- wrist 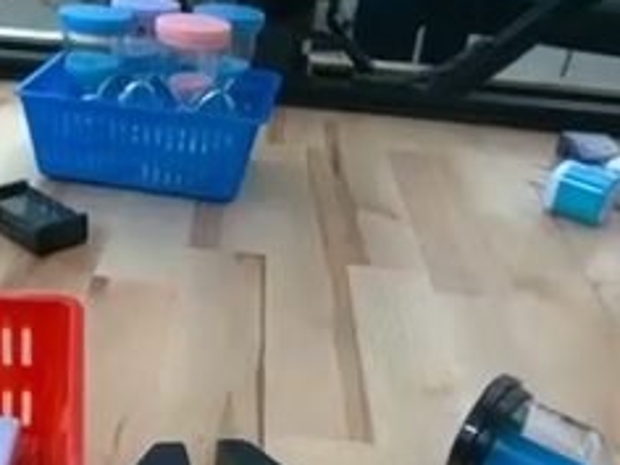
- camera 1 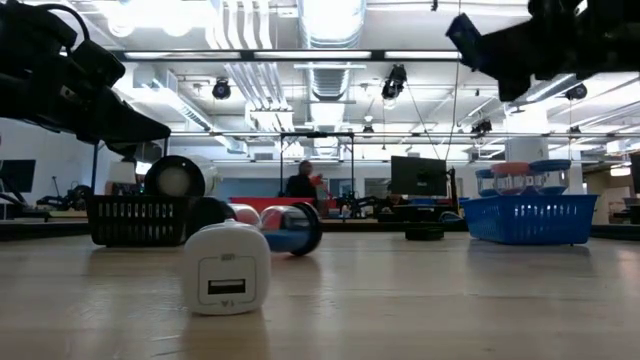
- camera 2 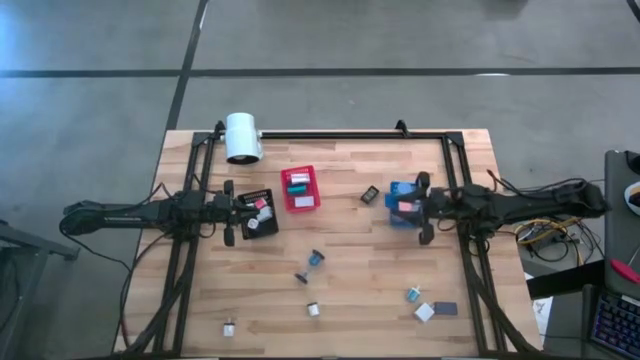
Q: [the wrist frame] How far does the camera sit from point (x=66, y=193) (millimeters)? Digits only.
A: 509
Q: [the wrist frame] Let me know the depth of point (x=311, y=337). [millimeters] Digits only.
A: 403
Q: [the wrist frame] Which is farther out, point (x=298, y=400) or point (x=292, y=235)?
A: point (x=292, y=235)
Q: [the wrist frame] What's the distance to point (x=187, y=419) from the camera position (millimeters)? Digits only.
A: 330
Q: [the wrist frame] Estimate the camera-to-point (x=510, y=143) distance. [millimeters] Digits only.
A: 711
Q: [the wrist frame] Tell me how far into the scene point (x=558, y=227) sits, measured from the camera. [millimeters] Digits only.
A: 568
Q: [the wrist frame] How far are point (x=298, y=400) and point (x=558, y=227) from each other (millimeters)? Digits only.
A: 271
